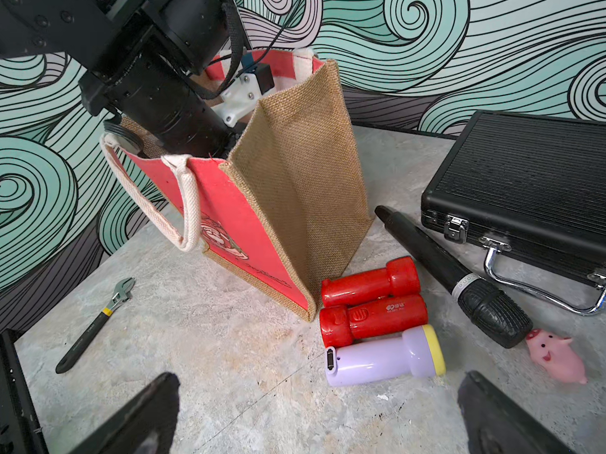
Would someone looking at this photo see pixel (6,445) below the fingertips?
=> Yes.
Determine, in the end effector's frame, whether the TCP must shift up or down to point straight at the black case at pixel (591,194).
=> Down.
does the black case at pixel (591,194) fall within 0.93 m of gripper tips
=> Yes.
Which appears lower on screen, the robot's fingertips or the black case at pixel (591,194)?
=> The robot's fingertips.
